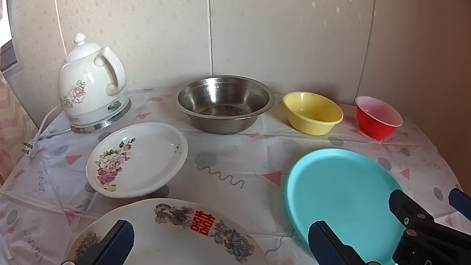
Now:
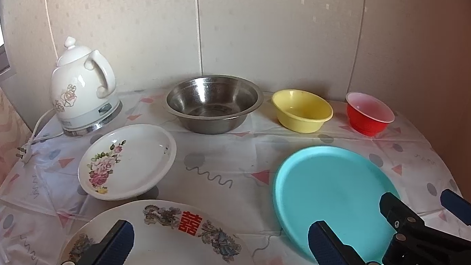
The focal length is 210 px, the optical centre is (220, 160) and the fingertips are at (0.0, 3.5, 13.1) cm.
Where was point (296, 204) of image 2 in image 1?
[307, 206]
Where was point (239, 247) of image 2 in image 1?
[252, 248]
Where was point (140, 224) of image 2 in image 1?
[151, 223]
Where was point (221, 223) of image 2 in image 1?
[235, 223]
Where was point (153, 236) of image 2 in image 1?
[163, 235]
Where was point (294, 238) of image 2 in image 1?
[305, 240]
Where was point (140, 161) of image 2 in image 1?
[150, 159]
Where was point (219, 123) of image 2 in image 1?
[230, 123]
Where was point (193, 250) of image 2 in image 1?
[204, 250]
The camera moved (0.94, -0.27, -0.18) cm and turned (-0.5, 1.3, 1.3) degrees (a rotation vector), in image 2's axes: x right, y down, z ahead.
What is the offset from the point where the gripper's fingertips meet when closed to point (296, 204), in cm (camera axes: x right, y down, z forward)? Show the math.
Same point in image 1: (307, 206)
Lens distortion: small
Without the rotation = (307, 206) rotated by (0.5, -1.3, -1.3) degrees = (302, 202)
Disparity in x = 302 - 296 = 6 px, too small to triangulate
Depth ≈ 24.3 cm
Right of the camera ≈ 9.3 cm
Down from the camera ≈ 5.5 cm
Offset = (right, down, depth) - fingertips = (9.3, 5.5, 24.3) - (0.0, 3.5, 13.1) = (9.3, 2.0, 11.2) cm
Between the fingers? no
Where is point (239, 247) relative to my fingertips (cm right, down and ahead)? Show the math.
Same point in image 1: (252, 248)
Lens distortion: too large to triangulate
Depth ≈ 17.5 cm
Right of the camera ≈ 1.6 cm
Down from the camera ≈ 7.8 cm
Offset = (right, down, depth) - fingertips = (1.6, 7.8, 17.5) - (0.0, 3.5, 13.1) = (1.6, 4.3, 4.4) cm
Between the fingers? no
